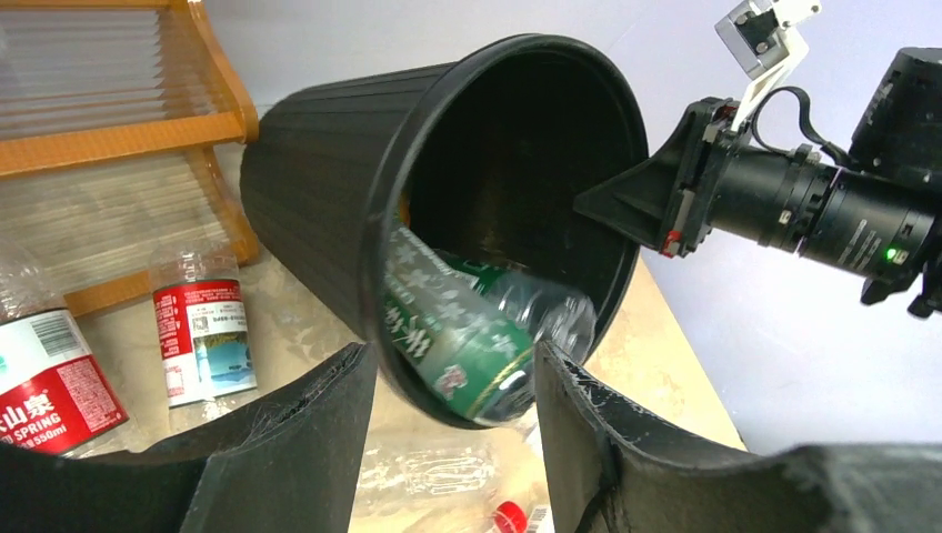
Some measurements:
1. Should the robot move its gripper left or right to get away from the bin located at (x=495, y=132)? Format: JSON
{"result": "left"}
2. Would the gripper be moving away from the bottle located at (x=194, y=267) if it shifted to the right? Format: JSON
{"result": true}
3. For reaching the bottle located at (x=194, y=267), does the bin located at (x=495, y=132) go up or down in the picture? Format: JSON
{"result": "down"}
